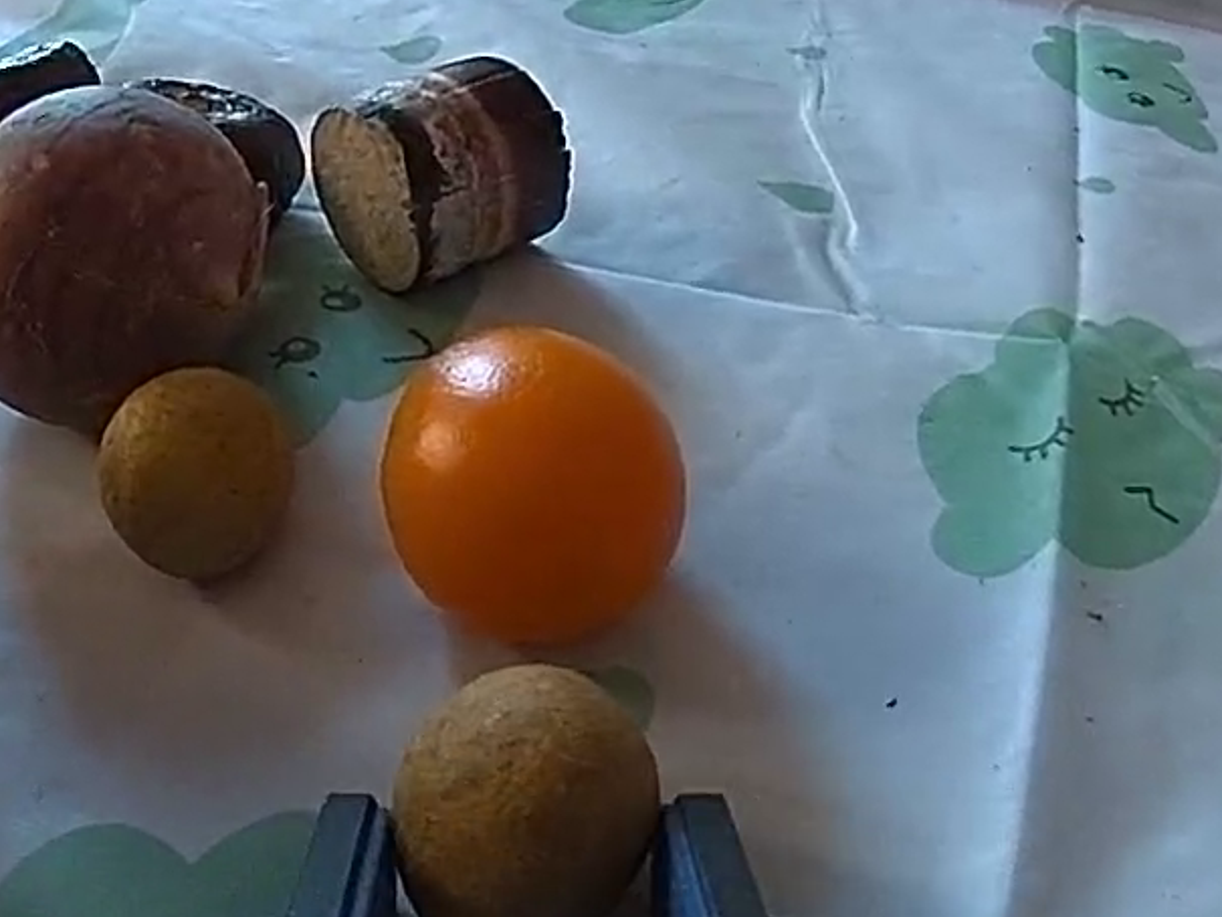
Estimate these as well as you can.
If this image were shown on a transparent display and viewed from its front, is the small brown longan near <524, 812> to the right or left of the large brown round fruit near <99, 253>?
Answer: Right
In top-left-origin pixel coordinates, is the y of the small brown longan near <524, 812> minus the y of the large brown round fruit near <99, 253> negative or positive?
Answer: Positive
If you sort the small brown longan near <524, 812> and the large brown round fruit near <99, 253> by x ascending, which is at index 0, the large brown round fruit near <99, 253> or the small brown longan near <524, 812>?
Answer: The large brown round fruit
